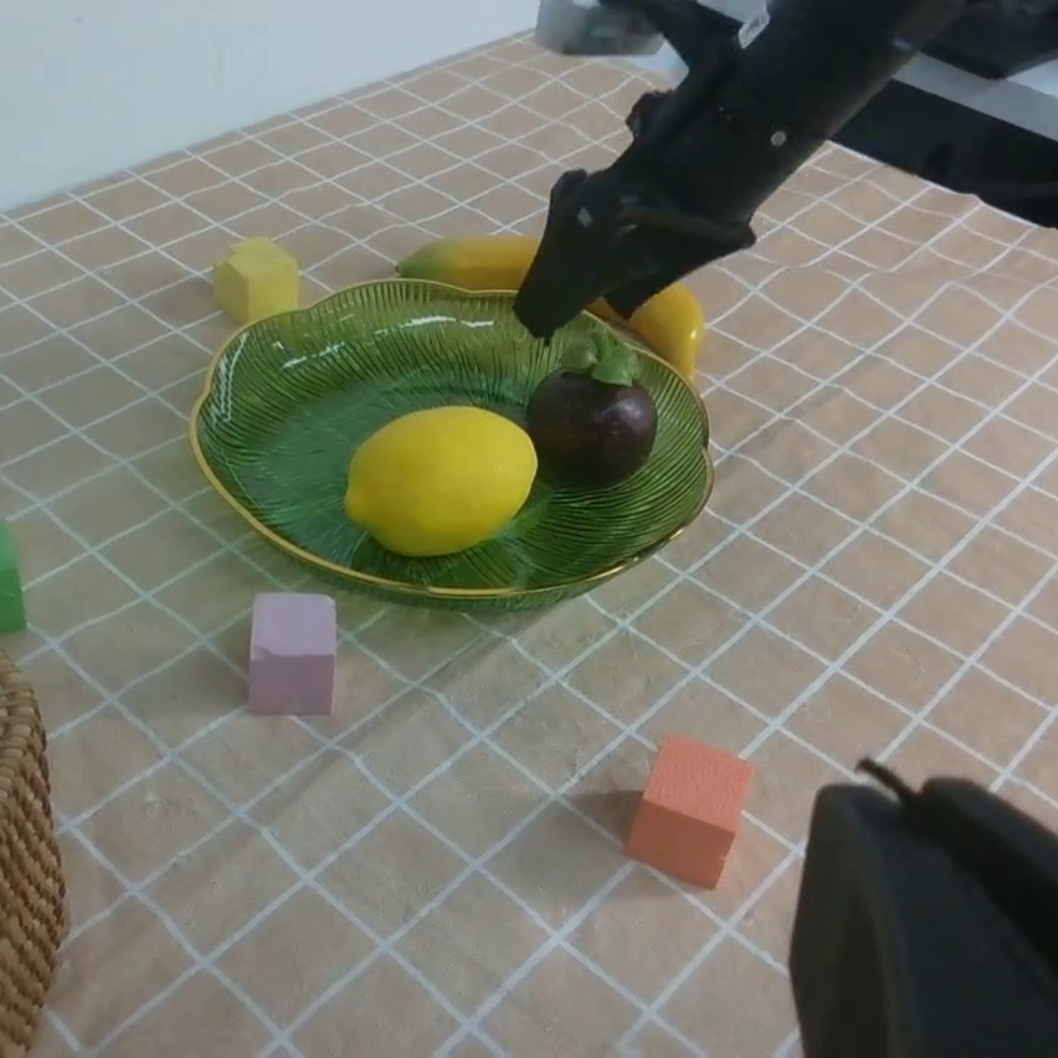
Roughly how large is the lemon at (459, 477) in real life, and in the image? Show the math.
Physical size ≈ 8.8 cm
Edges: (345, 500), (536, 462)
Size in pixels = √((536 - 345)² + (500 - 462)²) = 195 px
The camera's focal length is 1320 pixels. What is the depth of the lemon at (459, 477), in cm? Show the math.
Depth = focal length · physical size / size in pixels = 1320 · 8.8 / 195 = 59.6 cm
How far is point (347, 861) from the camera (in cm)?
49.9
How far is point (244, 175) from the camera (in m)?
0.921
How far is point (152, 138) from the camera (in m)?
0.905
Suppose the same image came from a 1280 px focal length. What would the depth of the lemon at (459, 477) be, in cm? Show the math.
Depth = focal length · physical size / size in pixels = 1280 · 8.8 / 195 = 57.8 cm
